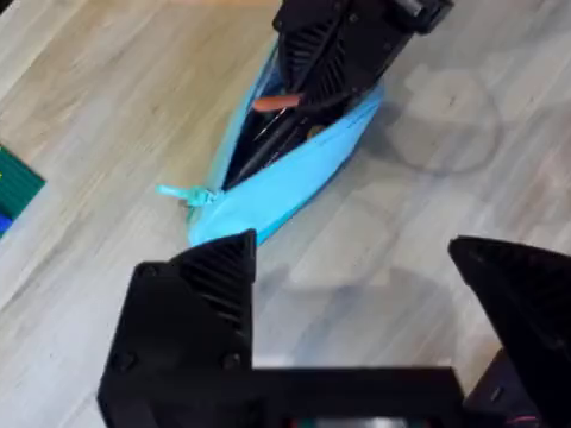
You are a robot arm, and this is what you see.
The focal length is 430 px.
- Which of the spot at pixel (445,337) and the spot at pixel (494,26) is the camera farther from? Format: JSON
- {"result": "spot at pixel (494,26)"}
- What's the distance from my viewpoint to the spot at pixel (557,202) in inches? Format: JSON
- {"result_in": 17.4}
- Quick one: depth of the spot at pixel (193,101) in inches? Format: JSON
- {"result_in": 19.4}
- Let me know the depth of the spot at pixel (565,45). Give it in inches. Format: JSON
- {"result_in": 18.8}
- Checking: how far is the spot at pixel (501,172) from my camera right now in inches? Format: JSON
- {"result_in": 17.8}
- For this image, determine the depth of the spot at pixel (401,197). Give it in inches. Format: JSON
- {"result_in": 17.8}
